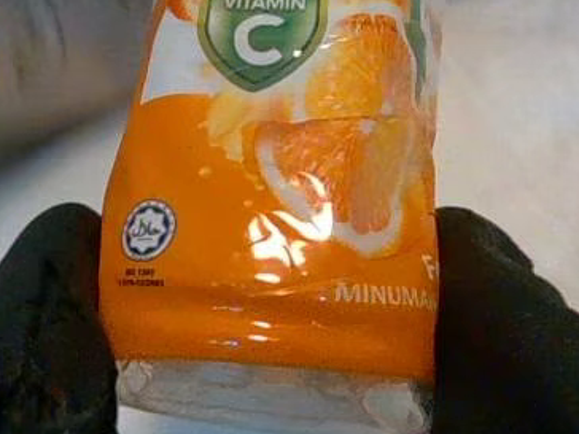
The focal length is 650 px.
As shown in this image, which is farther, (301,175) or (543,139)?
(543,139)

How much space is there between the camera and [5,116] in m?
0.20

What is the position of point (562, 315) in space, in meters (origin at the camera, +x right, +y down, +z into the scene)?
(0.029, 0.010, 0.074)

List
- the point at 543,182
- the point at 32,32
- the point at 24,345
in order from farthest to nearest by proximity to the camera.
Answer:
the point at 543,182
the point at 32,32
the point at 24,345

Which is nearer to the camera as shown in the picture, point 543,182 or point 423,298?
point 423,298

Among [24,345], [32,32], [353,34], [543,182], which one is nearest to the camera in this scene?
[24,345]

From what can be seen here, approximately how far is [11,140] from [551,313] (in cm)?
18.9

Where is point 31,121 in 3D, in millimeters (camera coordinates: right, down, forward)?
(-88, -32, 211)

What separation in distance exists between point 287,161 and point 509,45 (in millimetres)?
213

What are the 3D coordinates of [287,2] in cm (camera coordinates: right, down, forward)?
(0.0, -2.9, 8.7)

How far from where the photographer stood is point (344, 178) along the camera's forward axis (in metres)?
0.08

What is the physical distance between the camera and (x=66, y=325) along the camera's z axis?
7.0 centimetres

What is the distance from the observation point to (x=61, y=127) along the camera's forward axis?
0.22 meters

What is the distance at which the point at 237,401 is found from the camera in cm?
8.4

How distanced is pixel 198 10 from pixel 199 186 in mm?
27

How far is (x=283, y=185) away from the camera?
0.254ft

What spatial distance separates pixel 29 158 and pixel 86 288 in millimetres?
166

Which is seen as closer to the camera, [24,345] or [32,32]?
[24,345]

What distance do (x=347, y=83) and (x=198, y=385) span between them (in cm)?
4.2

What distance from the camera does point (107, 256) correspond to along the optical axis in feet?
0.26

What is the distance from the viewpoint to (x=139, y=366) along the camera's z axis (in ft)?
0.25

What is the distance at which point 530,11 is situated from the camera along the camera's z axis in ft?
0.90

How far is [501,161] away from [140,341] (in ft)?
0.61
